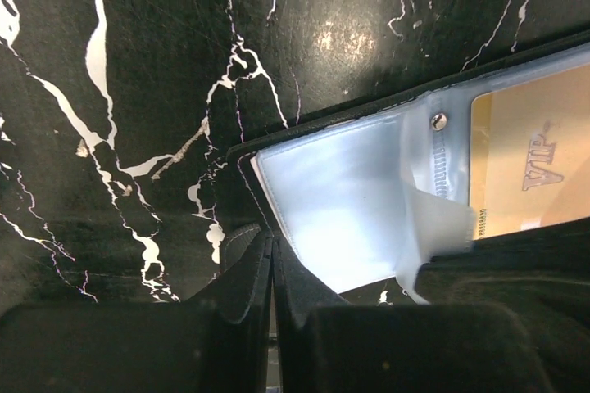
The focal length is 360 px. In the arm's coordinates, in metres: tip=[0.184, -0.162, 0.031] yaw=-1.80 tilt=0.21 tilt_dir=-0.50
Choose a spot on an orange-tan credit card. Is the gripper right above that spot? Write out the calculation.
Orange-tan credit card: at (546, 155)
Where the gripper would land: (269, 223)
Offset right in the picture ~ 0.109 m
Offset up in the picture ~ 0.035 m
Picture right, in the arm's axes = (cos(yaw), sin(yaw)) = (cos(-1.80), sin(-1.80)) = (-0.227, -0.974)
Picture up, in the arm's axes = (-sin(yaw), cos(yaw)) = (0.974, -0.227)
Move = offset right * picture right + offset up * picture up = 0.109 * (-0.227, -0.974) + 0.035 * (0.974, -0.227) = (0.009, -0.114) m
Target = tip + move = (0.184, -0.162) + (0.009, -0.114) = (0.193, -0.276) m
Distance to move = sqrt(0.009**2 + (-0.114)**2) = 0.114 m
Lined up (within 0.02 m)? 0.114 >= 0.02, so no
